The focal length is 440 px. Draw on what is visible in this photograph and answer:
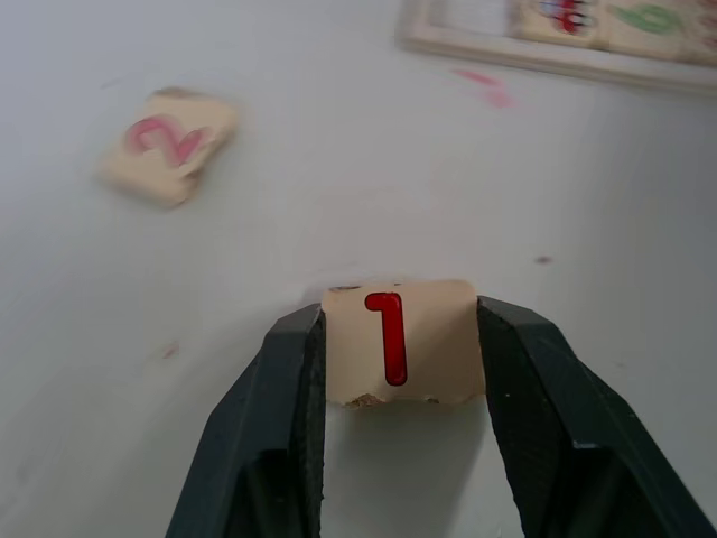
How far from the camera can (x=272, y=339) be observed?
0.076 m

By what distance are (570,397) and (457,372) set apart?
34 mm

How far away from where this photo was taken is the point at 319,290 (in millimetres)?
113

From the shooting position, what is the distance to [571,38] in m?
0.148

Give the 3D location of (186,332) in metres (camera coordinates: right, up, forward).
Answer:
(-0.041, -0.015, 0.106)

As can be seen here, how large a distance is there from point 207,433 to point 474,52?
5.70 inches

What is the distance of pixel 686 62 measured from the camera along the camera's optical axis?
14.7 centimetres

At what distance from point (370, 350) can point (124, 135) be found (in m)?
0.098

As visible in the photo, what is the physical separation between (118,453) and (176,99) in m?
0.102

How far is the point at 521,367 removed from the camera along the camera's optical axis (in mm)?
72

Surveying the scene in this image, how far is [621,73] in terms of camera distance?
147mm

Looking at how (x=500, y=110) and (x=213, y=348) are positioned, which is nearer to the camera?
(x=213, y=348)

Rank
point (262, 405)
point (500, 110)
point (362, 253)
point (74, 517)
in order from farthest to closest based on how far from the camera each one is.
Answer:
point (500, 110), point (362, 253), point (74, 517), point (262, 405)

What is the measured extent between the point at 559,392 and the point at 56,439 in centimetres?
10.1

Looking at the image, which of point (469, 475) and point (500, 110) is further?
point (500, 110)

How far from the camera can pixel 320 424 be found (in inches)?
3.28

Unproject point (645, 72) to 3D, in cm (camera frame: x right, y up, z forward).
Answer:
(9.7, 6.6, 14.7)

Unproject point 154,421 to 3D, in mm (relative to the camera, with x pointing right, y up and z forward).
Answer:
(-45, -34, 97)

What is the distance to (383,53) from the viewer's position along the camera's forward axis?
15.1 centimetres

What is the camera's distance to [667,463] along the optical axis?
57 millimetres

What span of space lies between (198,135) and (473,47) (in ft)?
0.314

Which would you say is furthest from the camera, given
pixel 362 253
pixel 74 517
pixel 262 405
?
pixel 362 253

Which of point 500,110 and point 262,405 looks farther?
point 500,110
